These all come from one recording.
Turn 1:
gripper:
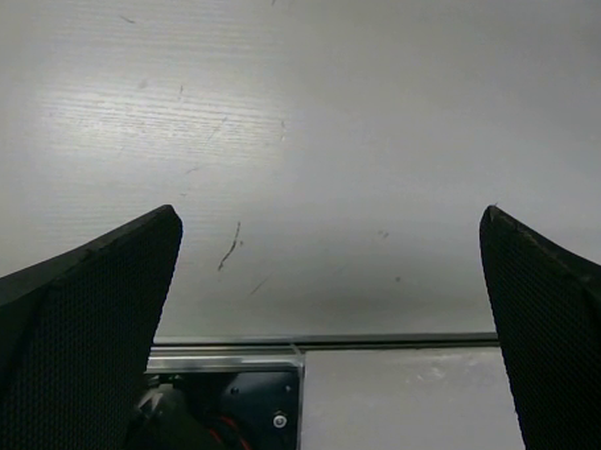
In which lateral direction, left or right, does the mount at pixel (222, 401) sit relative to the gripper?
My answer: left.
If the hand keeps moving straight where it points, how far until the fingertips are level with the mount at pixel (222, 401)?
About 2.3 centimetres along the axis.
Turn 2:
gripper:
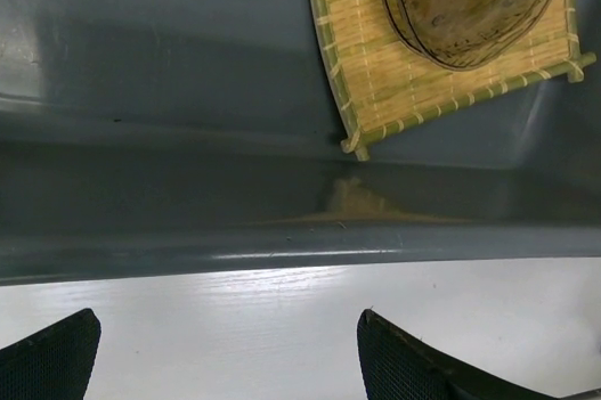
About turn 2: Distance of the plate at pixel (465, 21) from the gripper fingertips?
Looks like 28.9 centimetres.
